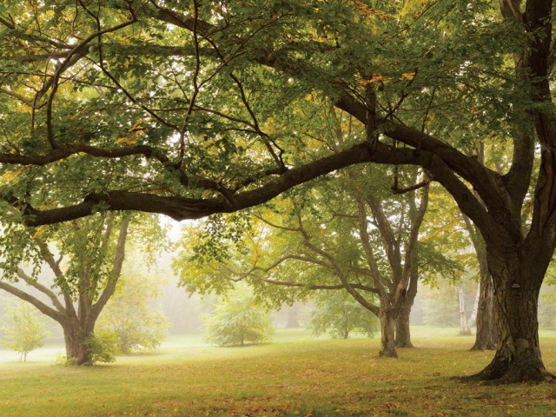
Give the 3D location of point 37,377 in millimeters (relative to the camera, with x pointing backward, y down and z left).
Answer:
(-16902, 6093, 8659)

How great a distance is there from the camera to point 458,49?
261 inches

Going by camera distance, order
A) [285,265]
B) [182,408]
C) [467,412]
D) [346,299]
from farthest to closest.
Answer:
[346,299] > [285,265] > [182,408] > [467,412]

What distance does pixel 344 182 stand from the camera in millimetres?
15535

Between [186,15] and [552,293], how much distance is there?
35186mm

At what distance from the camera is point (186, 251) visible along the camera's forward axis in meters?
23.0

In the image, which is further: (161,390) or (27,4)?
(161,390)

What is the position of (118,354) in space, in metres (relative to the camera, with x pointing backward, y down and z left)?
(-23.31, 7.26, 7.95)

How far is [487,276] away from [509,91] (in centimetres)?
1439

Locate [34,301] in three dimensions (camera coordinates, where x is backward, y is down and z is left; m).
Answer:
(-20.18, 3.98, 10.48)

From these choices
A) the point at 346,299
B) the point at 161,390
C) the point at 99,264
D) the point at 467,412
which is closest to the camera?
the point at 467,412

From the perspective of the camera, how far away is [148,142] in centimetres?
618

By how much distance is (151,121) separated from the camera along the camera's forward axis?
7.46 metres

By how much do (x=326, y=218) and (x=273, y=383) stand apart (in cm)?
949

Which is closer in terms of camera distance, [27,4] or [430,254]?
[27,4]

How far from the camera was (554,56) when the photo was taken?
31.2 feet

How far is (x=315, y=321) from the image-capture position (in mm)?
39005

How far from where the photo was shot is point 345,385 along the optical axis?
11351 mm

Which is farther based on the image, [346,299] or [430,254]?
[346,299]

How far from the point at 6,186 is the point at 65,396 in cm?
715

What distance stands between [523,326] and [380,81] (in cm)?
589

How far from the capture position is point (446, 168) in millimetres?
9453

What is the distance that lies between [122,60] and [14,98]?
15.5ft
